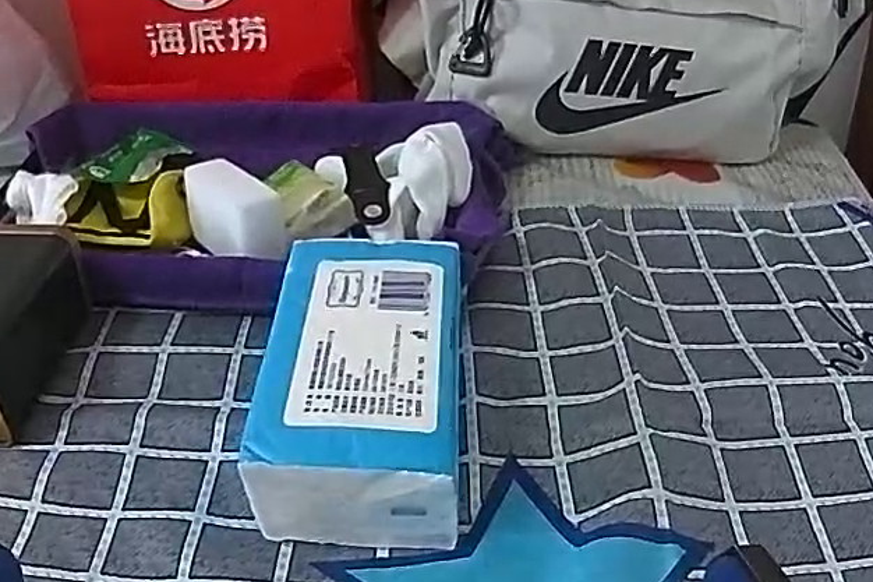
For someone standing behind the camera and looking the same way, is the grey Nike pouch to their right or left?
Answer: right
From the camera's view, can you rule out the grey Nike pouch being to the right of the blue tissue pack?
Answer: no
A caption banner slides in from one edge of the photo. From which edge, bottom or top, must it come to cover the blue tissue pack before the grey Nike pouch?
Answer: bottom
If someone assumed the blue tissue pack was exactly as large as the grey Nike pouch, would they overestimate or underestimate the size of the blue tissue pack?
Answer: overestimate
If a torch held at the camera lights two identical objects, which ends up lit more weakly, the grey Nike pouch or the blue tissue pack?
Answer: the grey Nike pouch
